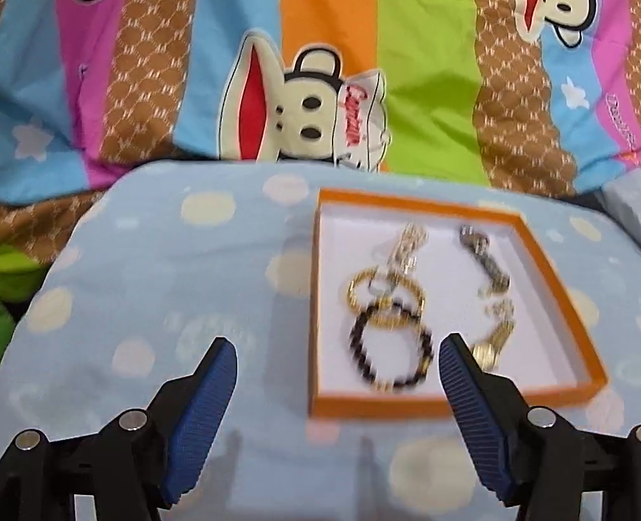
Distance of pixel (496, 239) from the lens in millimeters?
373
How far away from the viewer does pixel (236, 11) sit in millimeters?
385
How much distance lies between pixel (429, 490) and pixel (344, 172), point to point in millimeters?
339
Give the depth of pixel (233, 407) relative to the camera. In millimeters, please.
218
Tell me which of pixel (429, 490) and pixel (223, 88) is more distant from the lens.
pixel (223, 88)
How far off is pixel (232, 93) from whoever took this picture in millimeters?
432
What's the z-distance of pixel (344, 172) from the camera in millimeters?
435
